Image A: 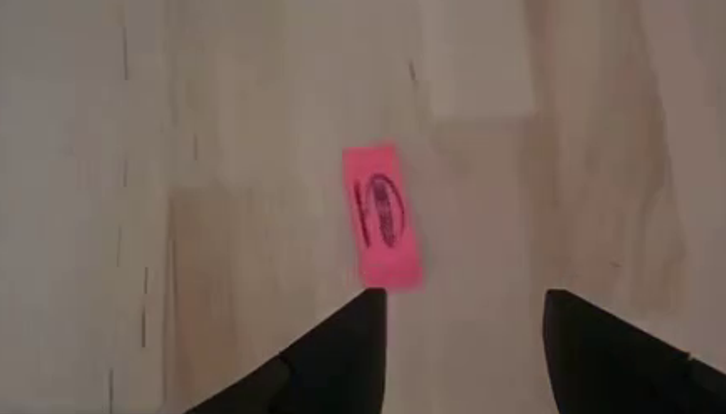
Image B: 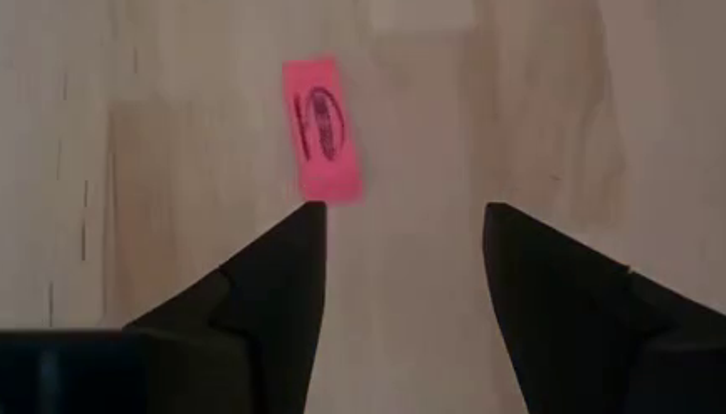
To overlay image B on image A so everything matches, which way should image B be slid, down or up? down
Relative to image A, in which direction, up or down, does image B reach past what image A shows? down
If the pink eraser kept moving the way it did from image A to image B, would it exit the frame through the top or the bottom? the top
